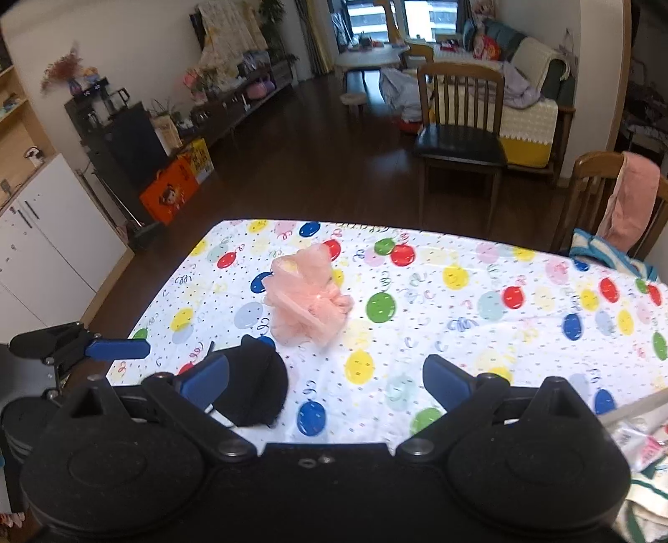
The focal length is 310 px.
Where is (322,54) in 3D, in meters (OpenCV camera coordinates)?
(-0.087, -3.311, 3.600)

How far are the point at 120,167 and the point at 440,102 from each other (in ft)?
6.711

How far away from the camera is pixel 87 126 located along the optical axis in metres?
1.497

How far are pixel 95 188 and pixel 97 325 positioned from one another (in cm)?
105.2

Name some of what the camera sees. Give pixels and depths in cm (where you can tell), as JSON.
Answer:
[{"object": "pink mesh pouf", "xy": [309, 301]}, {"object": "dotted tablecloth", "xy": [539, 322], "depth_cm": 36.4}]

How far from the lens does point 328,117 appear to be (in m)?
2.714

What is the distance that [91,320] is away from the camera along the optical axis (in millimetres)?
1655

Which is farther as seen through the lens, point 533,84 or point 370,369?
point 533,84

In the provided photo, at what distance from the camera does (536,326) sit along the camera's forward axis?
36.1cm

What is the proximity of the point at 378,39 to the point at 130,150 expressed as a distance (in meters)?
3.585

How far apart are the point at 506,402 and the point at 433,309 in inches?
14.10

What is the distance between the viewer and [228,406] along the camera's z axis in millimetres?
372

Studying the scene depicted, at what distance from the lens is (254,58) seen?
118.99 inches

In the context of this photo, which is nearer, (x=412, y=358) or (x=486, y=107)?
(x=412, y=358)

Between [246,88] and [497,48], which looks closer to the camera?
[497,48]

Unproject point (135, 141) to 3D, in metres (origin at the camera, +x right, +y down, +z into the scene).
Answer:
(-1.374, -1.017, 1.733)

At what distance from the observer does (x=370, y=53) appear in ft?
8.842

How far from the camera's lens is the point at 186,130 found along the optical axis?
7.640ft
